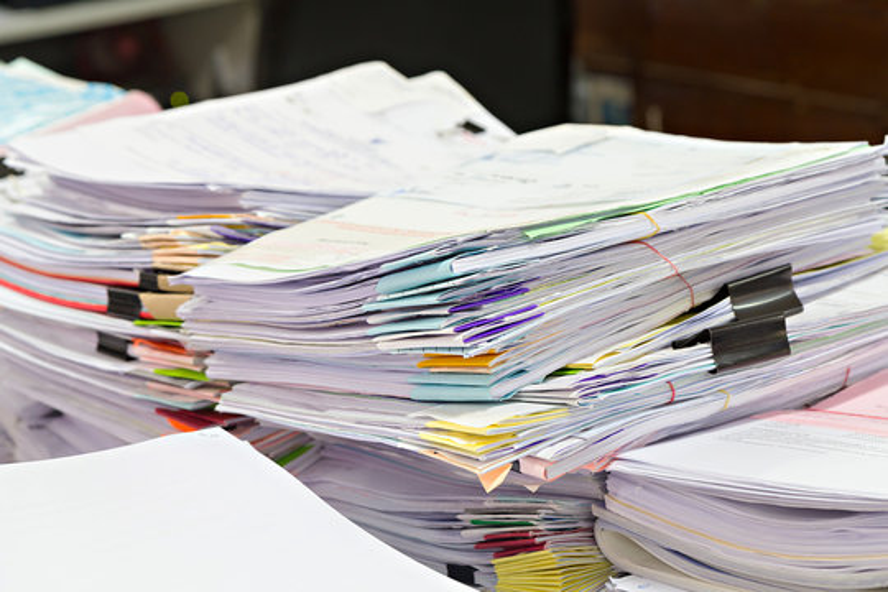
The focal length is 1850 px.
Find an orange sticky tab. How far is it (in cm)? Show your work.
Location: (457, 360)
Edge pixels: (416, 364), (495, 357)
Size in the image = √((495 − 416)² + (364 − 357)²) = 79 px
Physical size ≈ 3.6 cm
Depth = focal length × physical size ÷ size in the image = 1850 × 3.6 ÷ 79 = 84.3 cm
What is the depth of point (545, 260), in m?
0.864
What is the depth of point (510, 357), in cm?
85.0
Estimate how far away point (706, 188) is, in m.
0.922
